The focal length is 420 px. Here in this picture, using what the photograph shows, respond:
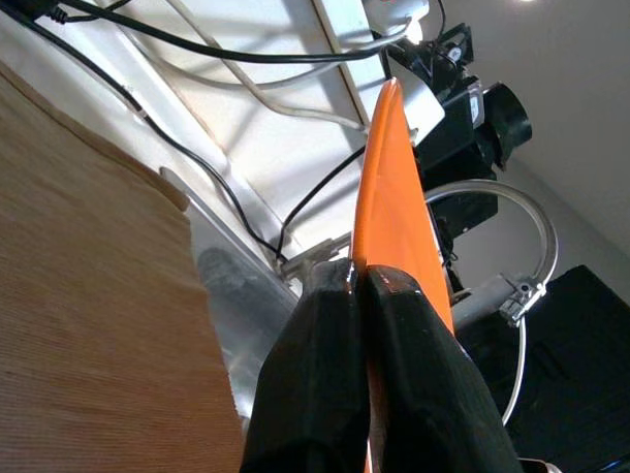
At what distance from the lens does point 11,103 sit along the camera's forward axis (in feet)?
0.733

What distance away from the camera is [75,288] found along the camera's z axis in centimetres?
19.1

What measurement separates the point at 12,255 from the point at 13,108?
101 millimetres

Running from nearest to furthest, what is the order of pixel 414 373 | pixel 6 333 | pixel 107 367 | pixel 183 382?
pixel 414 373
pixel 6 333
pixel 107 367
pixel 183 382

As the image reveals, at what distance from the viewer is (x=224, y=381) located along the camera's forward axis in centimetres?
27.3

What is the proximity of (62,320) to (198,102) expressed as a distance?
1.009 feet

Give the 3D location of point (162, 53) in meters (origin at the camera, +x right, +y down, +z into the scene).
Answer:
(-0.139, -0.167, 0.380)

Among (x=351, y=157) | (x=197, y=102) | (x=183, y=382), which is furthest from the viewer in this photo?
(x=351, y=157)

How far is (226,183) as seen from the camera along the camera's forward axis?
0.490m

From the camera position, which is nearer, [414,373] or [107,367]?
[414,373]

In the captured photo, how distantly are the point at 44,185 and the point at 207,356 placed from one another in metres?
0.136

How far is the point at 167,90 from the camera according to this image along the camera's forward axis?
40.7 centimetres

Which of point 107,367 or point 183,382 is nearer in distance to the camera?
point 107,367

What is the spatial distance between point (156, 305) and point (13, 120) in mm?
123

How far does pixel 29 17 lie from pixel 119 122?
8.9 cm

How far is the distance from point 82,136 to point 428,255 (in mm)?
230

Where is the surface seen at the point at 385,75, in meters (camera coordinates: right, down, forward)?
(0.077, -0.173, 0.451)

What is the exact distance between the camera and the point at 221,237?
43.3 centimetres

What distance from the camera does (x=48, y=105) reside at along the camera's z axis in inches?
10.08

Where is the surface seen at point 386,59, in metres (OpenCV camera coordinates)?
(0.077, -0.190, 0.449)

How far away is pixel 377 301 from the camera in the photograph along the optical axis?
0.078 metres

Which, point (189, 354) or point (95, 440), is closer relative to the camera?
point (95, 440)

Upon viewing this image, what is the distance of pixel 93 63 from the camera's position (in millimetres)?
329
